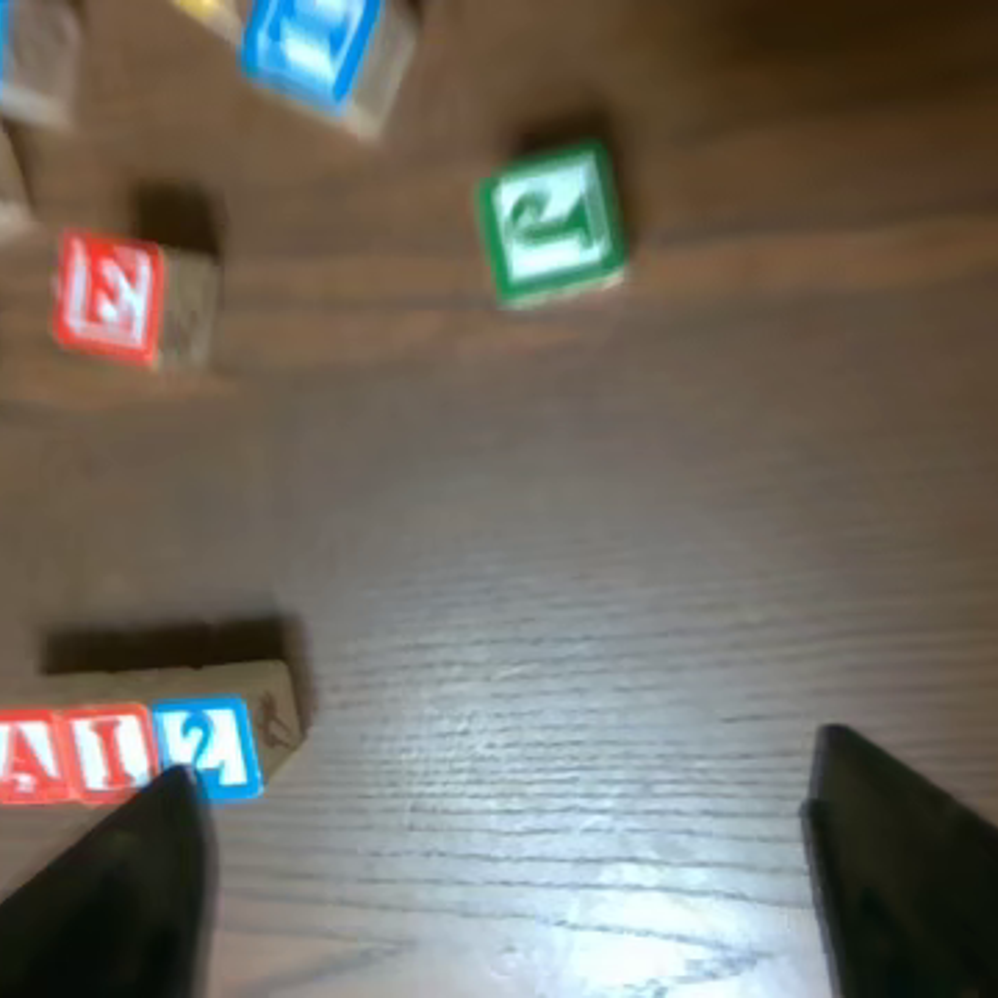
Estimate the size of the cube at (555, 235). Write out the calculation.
Real span ≈ 3.2 cm
Opposite edges: (536, 160), (570, 294)
Apparent span = √((570 - 536)² + (294 - 160)²) = 138 px
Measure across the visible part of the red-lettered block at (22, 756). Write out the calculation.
Real span ≈ 2.9 cm
Opposite edges: (18, 711), (28, 805)
Apparent span = √((28 - 18)² + (805 - 711)²) = 95 px
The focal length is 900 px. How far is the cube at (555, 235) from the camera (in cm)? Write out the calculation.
Distance = focal length × real span / apparent span = 900 × 3.2 / 138 = 20.9 cm
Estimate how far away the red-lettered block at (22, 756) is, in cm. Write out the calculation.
Distance = focal length × real span / apparent span = 900 × 2.9 / 95 = 27.5 cm
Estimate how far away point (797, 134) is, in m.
0.224
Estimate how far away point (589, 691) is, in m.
0.256
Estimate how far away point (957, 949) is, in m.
0.067
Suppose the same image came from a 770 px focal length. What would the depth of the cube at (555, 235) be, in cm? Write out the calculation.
Distance = focal length × real span / apparent span = 770 × 3.2 / 138 = 17.9 cm
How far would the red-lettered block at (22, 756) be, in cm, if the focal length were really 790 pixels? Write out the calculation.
Distance = focal length × real span / apparent span = 790 × 2.9 / 95 = 24.1 cm
